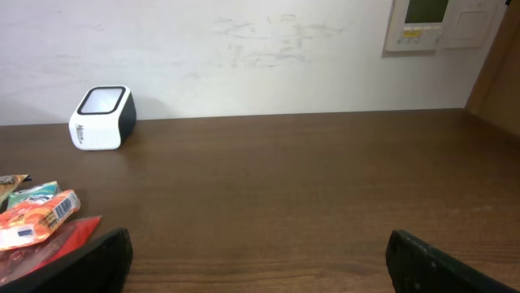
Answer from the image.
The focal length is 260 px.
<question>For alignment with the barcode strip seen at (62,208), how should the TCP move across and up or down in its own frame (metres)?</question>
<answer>Shift 0.211 m left and 0.107 m down.</answer>
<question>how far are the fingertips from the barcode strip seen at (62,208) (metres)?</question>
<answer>That's about 0.281 m.</answer>
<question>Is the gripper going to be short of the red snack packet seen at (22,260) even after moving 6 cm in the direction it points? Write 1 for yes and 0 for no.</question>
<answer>1</answer>
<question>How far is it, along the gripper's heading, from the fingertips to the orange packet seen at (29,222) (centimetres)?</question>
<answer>The orange packet seen at (29,222): 11.9 cm.</answer>
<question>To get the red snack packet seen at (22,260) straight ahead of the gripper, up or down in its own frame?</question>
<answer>You'd move down.</answer>
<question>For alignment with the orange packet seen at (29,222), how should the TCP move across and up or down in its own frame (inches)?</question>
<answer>You'd move 8.5 in left and 3.8 in down.</answer>
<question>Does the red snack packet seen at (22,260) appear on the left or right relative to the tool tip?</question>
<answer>left</answer>
